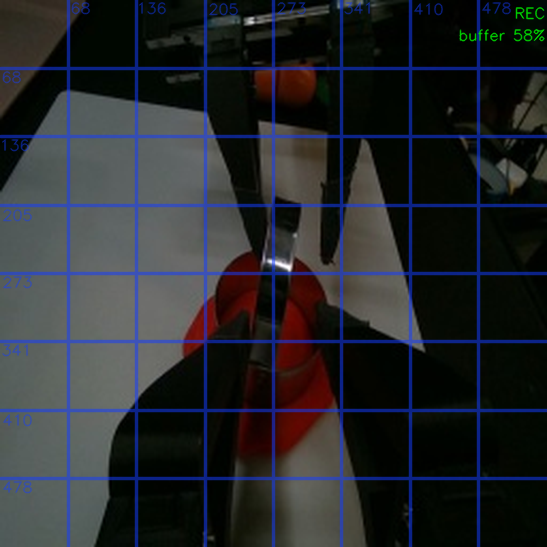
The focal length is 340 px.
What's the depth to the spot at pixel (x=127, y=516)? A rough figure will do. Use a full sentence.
Along the camera's viewing axis, the spot at pixel (x=127, y=516) is 68 mm out.
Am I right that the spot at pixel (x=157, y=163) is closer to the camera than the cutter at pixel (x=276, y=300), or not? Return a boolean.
false
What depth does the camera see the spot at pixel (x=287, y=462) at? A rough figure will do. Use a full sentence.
The range from the camera to the spot at pixel (x=287, y=462) is 154 mm.
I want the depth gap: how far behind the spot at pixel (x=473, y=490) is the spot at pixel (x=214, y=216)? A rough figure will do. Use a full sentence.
The spot at pixel (x=214, y=216) sits deeper in the scene than the spot at pixel (x=473, y=490), by 152 mm.
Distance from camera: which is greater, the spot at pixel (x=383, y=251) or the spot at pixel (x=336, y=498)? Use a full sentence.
Of the spot at pixel (x=383, y=251) and the spot at pixel (x=336, y=498), the one with the larger depth is the spot at pixel (x=383, y=251).
